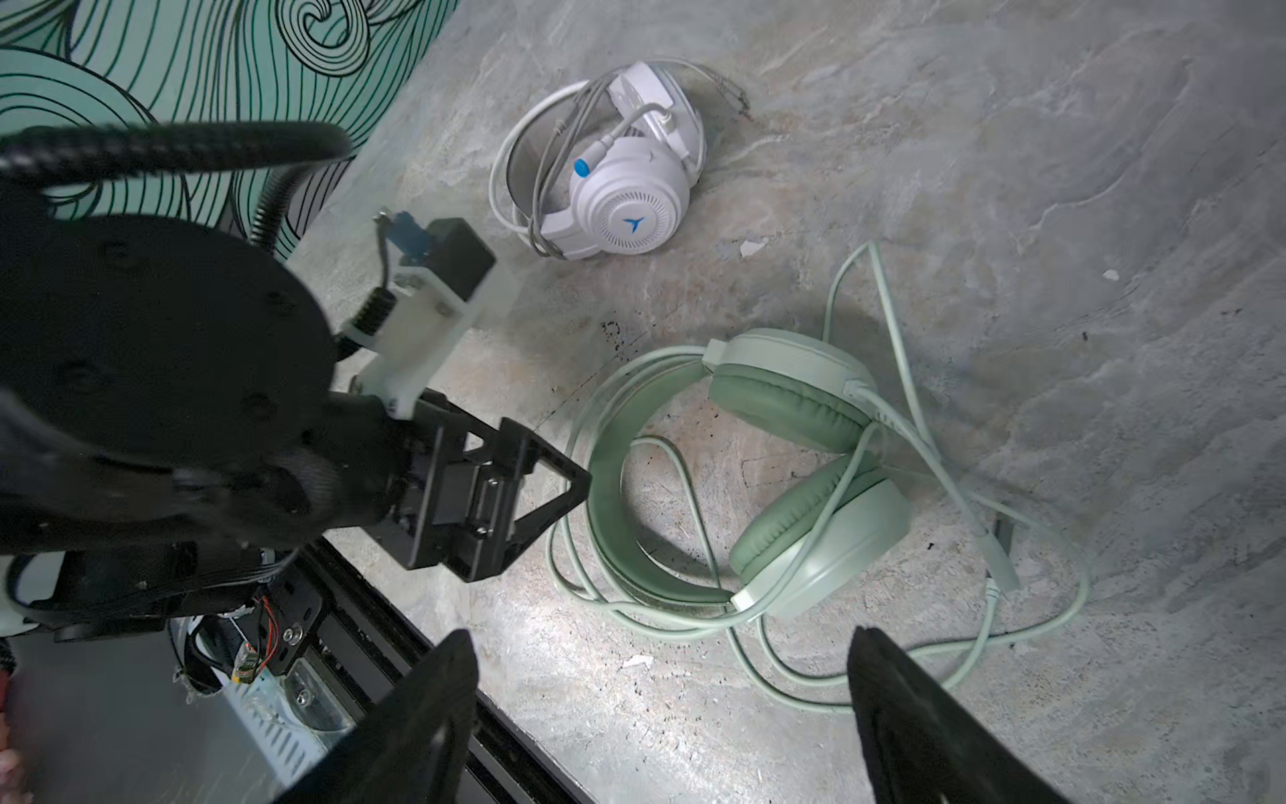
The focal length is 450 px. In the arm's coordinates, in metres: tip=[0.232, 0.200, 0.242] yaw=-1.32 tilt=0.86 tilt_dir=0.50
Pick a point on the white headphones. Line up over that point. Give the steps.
White headphones: pixel (636, 171)
Spot straight below the gripper: (739, 605)
Error right in the image ≈ -0.058 m
Error up in the image ≈ 0.279 m
Image right, in the arm's axes = (cos(yaw), sin(yaw)) = (cos(-1.32), sin(-1.32)) = (0.248, -0.969)
Image up, in the arm's axes = (-sin(yaw), cos(yaw)) = (0.969, 0.248)
Move = error right * image right + error up * image up = -0.058 * (0.248, -0.969) + 0.279 * (0.969, 0.248) = (0.256, 0.125) m
Goal = tip + move = (0.232, 0.200) + (0.256, 0.125) = (0.488, 0.325) m
Length of the move = sqrt(0.256^2 + 0.125^2) = 0.285 m
Lined up before moving (within 0.02 m)? 0.285 >= 0.02, so no
